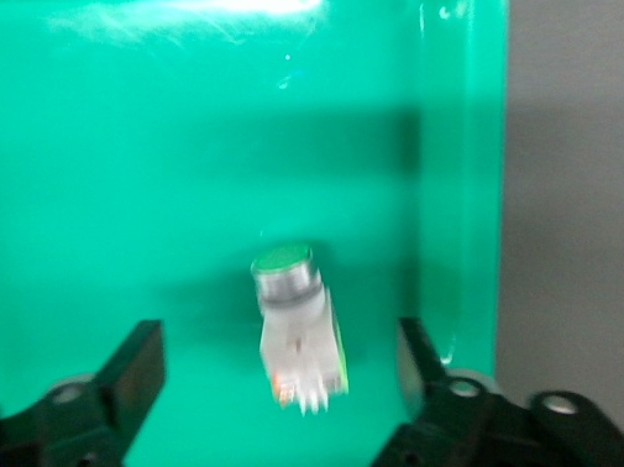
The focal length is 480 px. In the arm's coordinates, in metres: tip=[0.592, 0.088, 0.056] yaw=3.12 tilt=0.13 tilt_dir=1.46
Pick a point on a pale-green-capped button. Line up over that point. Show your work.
Pale-green-capped button: pixel (297, 325)
Spot straight below the gripper: (286, 318)
Offset right in the image ≈ 0.004 m
Offset up in the image ≈ -0.003 m
Image right, in the arm's axes = (cos(yaw), sin(yaw)) = (cos(3.12), sin(3.12)) = (-1.000, 0.022)
Image up, in the arm's axes = (-sin(yaw), cos(yaw)) = (-0.022, -1.000)
Move = offset right · image right + offset up · image up = 0.004 · (-1.000, 0.022) + (-0.003) · (-0.022, -1.000) = (-0.004, 0.003) m
Goal = tip + move = (0.592, 0.088) + (-0.004, 0.003) = (0.588, 0.091) m
Distance to move = √((-0.004)² + 0.003²) = 0.005 m
Lined up before moving (within 0.02 m)? 0.005 < 0.02, so yes
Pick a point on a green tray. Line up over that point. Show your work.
Green tray: pixel (160, 121)
Spot straight below the gripper: (286, 318)
Offset right in the image ≈ -0.052 m
Offset up in the image ≈ 0.076 m
Image right, in the arm's axes = (cos(yaw), sin(yaw)) = (cos(3.12), sin(3.12)) = (-1.000, 0.022)
Image up, in the arm's axes = (-sin(yaw), cos(yaw)) = (-0.022, -1.000)
Move = offset right · image right + offset up · image up = -0.052 · (-1.000, 0.022) + 0.076 · (-0.022, -1.000) = (0.050, -0.077) m
Goal = tip + move = (0.592, 0.088) + (0.050, -0.077) = (0.642, 0.011) m
Distance to move = √(0.050² + (-0.077)²) = 0.092 m
Lined up before moving (within 0.02 m)? 0.092 ≥ 0.02, so no
